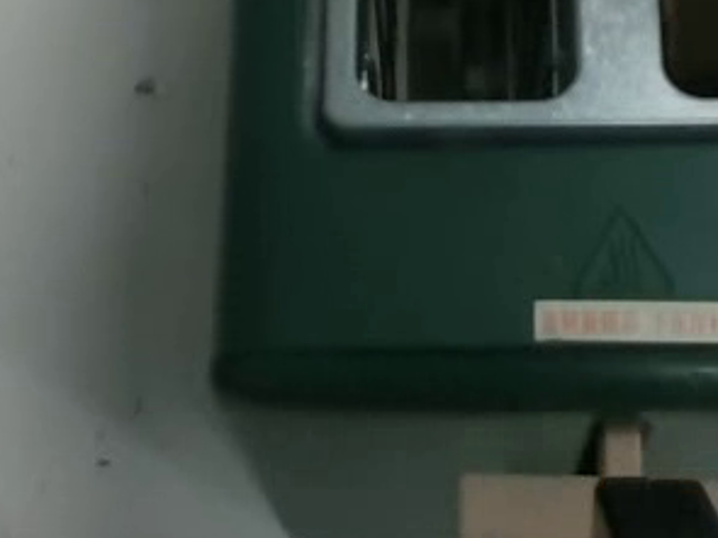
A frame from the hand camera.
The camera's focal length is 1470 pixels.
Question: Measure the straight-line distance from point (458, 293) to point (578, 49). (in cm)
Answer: 4.6 centimetres

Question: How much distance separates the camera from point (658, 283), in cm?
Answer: 22.0 centimetres

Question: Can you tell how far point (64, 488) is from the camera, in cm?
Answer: 38.2 centimetres

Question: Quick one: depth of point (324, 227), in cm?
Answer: 22.6 centimetres

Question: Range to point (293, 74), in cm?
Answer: 23.5 centimetres

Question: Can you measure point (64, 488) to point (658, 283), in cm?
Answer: 20.9 centimetres

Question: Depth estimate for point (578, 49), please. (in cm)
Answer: 23.5 centimetres

